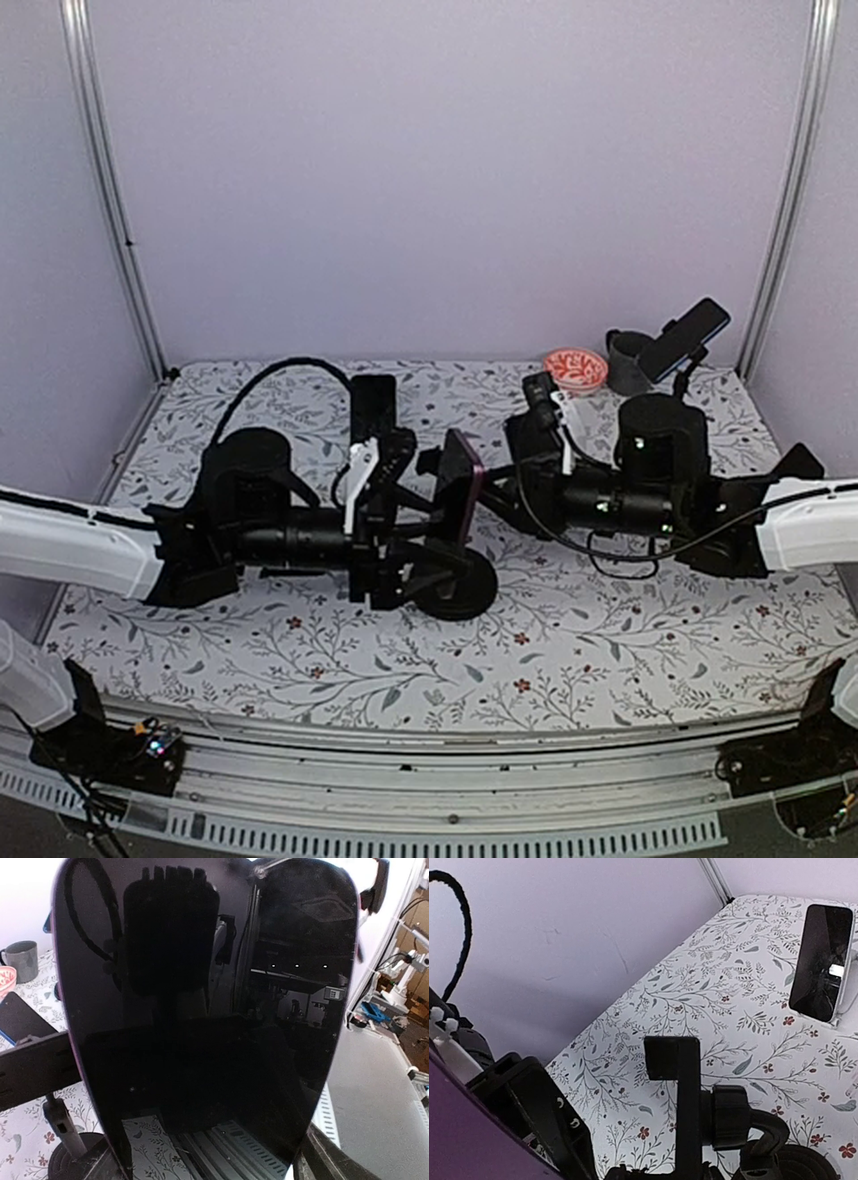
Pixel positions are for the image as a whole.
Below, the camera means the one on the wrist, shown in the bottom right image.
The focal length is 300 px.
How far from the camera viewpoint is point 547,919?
0.620 meters

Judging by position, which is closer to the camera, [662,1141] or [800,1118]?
[800,1118]

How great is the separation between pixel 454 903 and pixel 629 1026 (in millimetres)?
462

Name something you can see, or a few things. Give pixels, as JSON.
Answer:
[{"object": "black stand clamp", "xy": [681, 1112]}]

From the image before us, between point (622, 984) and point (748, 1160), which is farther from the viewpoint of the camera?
point (622, 984)

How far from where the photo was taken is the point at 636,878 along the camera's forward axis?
67.8 cm

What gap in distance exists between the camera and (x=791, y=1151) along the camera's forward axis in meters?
0.242

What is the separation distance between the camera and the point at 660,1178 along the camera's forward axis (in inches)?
3.26

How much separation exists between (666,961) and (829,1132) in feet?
1.726

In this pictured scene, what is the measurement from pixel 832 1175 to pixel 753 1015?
0.850 feet

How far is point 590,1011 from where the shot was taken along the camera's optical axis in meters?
0.745

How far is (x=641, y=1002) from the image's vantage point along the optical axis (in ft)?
2.028

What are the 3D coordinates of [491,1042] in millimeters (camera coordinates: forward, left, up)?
(646, 366, -54)

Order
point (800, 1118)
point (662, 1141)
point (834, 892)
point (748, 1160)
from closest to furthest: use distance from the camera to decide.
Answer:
1. point (748, 1160)
2. point (800, 1118)
3. point (662, 1141)
4. point (834, 892)

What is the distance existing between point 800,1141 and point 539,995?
1.998 feet

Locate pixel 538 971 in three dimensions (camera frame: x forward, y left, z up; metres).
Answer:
(0.651, 0.244, 0.111)

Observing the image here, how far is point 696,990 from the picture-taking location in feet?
1.763

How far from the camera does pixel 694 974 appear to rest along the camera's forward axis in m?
0.580
